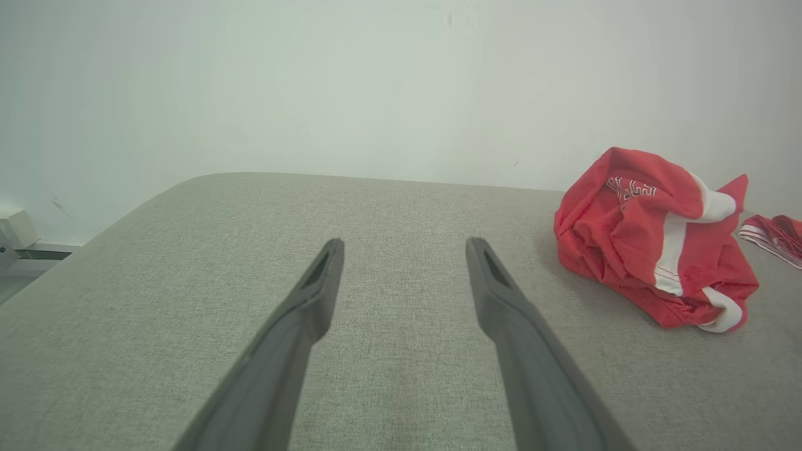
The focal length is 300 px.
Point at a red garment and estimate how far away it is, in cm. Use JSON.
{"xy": [644, 226], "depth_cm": 21.7}
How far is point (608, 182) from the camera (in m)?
0.268
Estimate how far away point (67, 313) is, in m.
0.227
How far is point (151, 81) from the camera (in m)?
0.552
